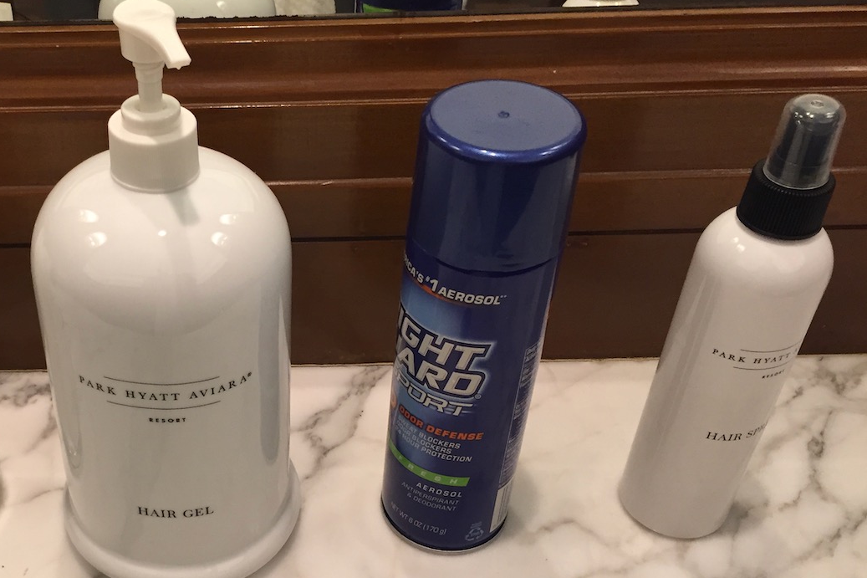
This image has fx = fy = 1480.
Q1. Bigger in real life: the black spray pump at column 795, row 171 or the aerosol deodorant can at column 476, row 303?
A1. aerosol deodorant can

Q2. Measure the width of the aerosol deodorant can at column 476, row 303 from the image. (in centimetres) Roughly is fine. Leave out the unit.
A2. 5

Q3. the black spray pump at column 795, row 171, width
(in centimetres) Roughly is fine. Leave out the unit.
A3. 3

